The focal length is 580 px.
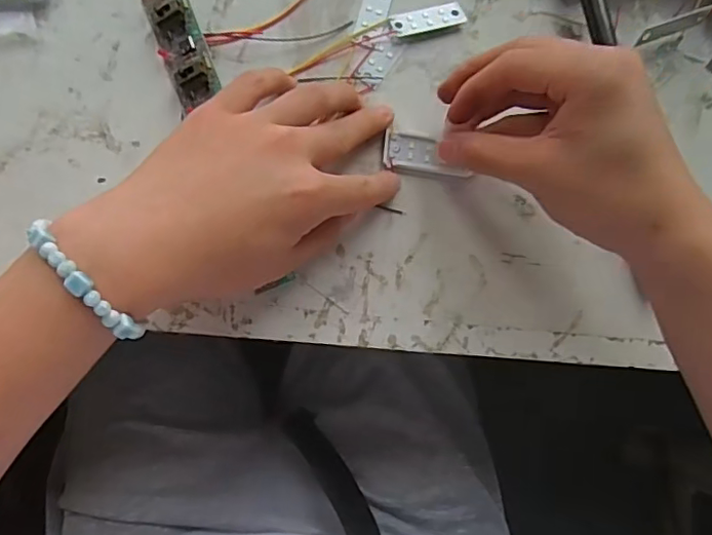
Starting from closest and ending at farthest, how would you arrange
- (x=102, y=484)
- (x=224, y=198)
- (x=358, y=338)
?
(x=224, y=198)
(x=358, y=338)
(x=102, y=484)

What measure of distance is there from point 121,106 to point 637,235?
26.5cm

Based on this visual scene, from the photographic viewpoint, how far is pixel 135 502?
43.0cm

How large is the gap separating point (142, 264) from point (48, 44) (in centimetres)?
15.7

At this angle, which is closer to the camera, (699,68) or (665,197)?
(665,197)

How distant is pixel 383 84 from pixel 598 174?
137 mm

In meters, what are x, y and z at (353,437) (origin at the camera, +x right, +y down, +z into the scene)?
(-0.003, 0.138, 0.457)

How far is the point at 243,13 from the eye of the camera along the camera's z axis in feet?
1.078

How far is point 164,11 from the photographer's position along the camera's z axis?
306 millimetres

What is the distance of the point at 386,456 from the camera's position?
0.450 m

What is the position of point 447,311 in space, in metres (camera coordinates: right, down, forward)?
(0.052, 0.026, 0.331)

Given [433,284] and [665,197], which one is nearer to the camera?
[665,197]

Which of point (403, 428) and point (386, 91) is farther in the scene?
point (403, 428)

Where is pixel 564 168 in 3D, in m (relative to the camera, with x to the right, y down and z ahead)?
(0.093, -0.043, 0.266)

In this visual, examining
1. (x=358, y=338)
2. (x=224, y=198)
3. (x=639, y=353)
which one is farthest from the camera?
(x=639, y=353)

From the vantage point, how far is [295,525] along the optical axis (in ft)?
1.367

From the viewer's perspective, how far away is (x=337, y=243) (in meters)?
0.321

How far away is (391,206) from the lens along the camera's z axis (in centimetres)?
33.3

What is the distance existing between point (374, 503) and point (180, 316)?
0.777 ft

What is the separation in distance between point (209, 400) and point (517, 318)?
0.291m

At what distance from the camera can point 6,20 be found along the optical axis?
0.300m

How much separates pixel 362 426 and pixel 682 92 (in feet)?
1.050

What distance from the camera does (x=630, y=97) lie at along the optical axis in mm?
250
